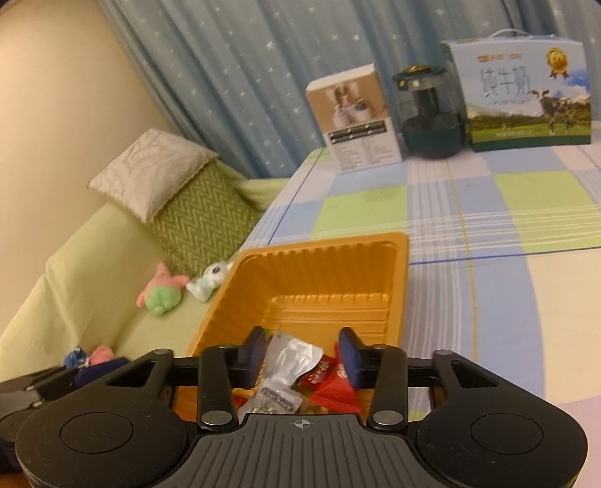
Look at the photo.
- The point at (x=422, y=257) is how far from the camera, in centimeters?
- Depth: 33.1 cm.
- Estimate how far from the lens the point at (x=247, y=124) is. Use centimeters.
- Looks like 117.1 cm.
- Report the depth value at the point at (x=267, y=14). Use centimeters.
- Its depth is about 72.9 cm.
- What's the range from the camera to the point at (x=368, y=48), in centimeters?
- Maybe 66.5 cm.
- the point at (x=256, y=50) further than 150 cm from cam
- No.
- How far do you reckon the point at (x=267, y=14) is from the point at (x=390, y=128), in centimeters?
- I'd say 65.2 cm.
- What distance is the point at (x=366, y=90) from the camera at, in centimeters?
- I'd say 45.1 cm.
